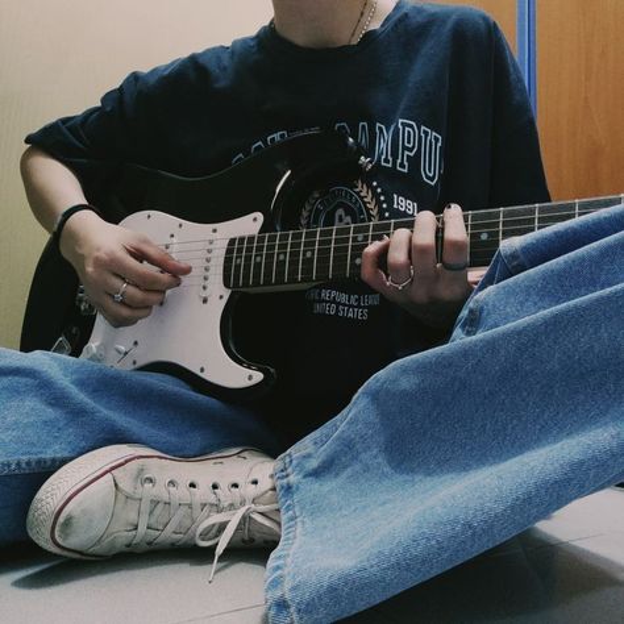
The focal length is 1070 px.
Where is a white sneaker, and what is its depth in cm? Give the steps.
Position in the image: (156, 503)
Opposite edges: (29, 511), (277, 498)
Size in pixels = sqrt((277 - 29)^2 + (511 - 498)^2) = 248 px
True size ≈ 21.6 cm
Distance = focal length * true size / size in pixels = 1070 * 21.6 / 248 = 93.2 cm
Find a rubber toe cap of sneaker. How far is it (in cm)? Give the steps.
Position in the image: (86, 516)
Opposite edges: (66, 546), (111, 475)
Size in pixels = sqrt((111 - 66)^2 + (546 - 475)^2) = 84 px
True size ≈ 7.0 cm
Distance = focal length * true size / size in pixels = 1070 * 7.0 / 84 = 89.2 cm
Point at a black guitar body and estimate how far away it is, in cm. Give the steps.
Position in the image: (191, 203)
Opposite edges: (25, 311), (346, 137)
Size in pixels = sqrt((346 - 25)^2 + (311 - 137)^2) = 365 px
True size ≈ 42.0 cm
Distance = focal length * true size / size in pixels = 1070 * 42.0 / 365 = 123.1 cm
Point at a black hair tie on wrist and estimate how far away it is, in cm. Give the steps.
Position in the image: (66, 217)
Opposite edges: (52, 236), (90, 204)
Size in pixels = sqrt((90 - 52)^2 + (236 - 204)^2) = 50 px
True size ≈ 5.9 cm
Distance = focal length * true size / size in pixels = 1070 * 5.9 / 50 = 126.3 cm
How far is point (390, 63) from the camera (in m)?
1.19
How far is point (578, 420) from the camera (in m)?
0.78
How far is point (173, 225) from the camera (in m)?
1.26
